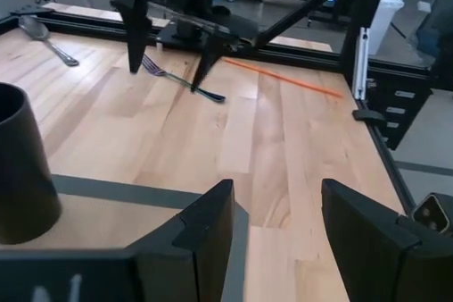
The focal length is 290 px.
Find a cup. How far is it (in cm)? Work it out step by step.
Pixel: (12, 199)
Edges: (13, 86), (13, 243)
Span in pixels = 243 - 86 = 157 px
Real span ≈ 14.1 cm
Depth = focal length * real span / span in pixels = 290 * 14.1 / 157 = 26.0 cm
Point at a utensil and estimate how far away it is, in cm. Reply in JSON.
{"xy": [32, 26], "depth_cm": 60.1}
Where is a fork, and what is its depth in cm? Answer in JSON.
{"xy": [149, 64], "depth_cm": 58.1}
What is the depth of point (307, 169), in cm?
41.0
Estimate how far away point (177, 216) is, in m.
0.075
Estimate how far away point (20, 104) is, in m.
0.240
